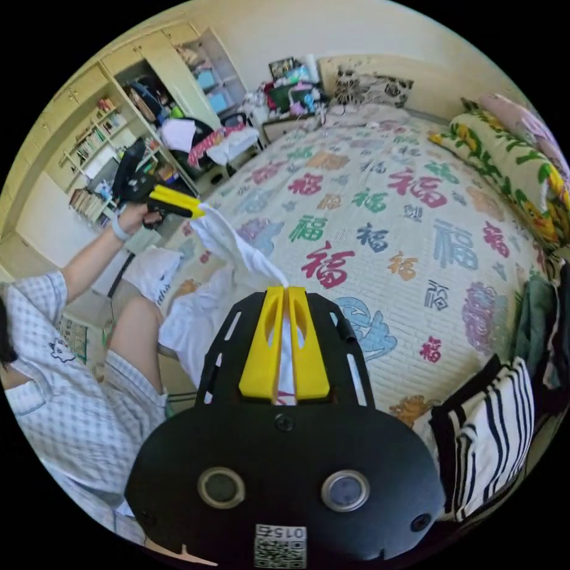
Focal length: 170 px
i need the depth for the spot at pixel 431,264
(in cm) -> 33.0 centimetres
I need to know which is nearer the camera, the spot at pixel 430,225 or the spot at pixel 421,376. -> The spot at pixel 421,376
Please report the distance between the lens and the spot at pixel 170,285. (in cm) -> 61.5 centimetres
